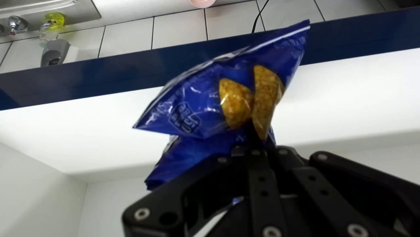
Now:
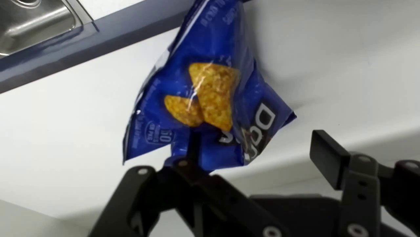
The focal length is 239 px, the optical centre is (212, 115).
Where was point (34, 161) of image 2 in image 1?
[74, 136]
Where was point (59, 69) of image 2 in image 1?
[119, 91]
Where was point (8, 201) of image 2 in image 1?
[38, 159]
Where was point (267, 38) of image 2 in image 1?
hidden
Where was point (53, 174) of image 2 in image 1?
[83, 145]
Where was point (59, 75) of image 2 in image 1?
[118, 95]
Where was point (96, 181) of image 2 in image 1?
[110, 152]
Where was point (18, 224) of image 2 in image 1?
[44, 176]
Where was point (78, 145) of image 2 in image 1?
[110, 130]
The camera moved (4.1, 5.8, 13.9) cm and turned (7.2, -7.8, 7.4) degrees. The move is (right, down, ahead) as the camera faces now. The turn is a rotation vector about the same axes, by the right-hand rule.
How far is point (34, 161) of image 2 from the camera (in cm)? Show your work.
Match in image 1: (74, 136)
Lens distortion: small
With the camera's turn undone = (74, 136) rotated by (-7.2, 7.8, -7.4) degrees = (117, 179)
Shift in x = 117 − 34 = 83 px
Pixels from centre = 117 − 212 = -95 px
Depth = (focal length × move right − pixels from centre × move ahead) / shift = (239 × 4.1 − (-95) × 13.9) / 83 = (979.9 − (-1320.5)) / 83 = 2300.4 / 83 = 27.7 cm
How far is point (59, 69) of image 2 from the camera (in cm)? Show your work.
Match in image 1: (119, 91)
Lens distortion: small
With the camera's turn undone = (119, 91) rotated by (-7.2, 7.8, -7.4) degrees = (155, 131)
Shift in x = 155 − 59 = 96 px
Pixels from centre = 155 − 212 = -57 px
Depth = (focal length × move right − pixels from centre × move ahead) / shift = (239 × 4.1 − (-57) × 13.9) / 96 = (979.9 − (-792.3)) / 96 = 1772.2 / 96 = 18.5 cm
